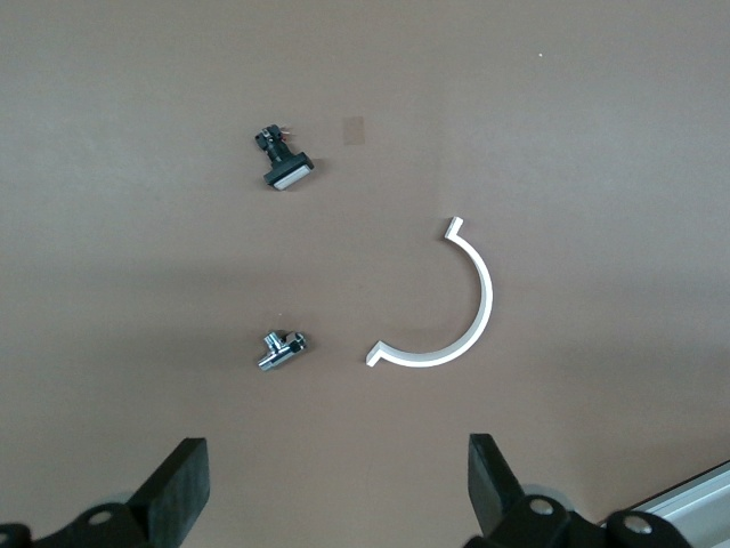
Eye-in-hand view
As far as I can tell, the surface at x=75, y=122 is 494 mm from the camera.
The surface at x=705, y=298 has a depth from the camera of 508 mm.
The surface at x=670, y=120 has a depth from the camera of 480 mm.
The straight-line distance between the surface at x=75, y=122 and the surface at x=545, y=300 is 573 mm.
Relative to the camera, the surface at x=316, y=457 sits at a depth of 548 mm.
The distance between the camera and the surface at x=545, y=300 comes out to 513 mm.
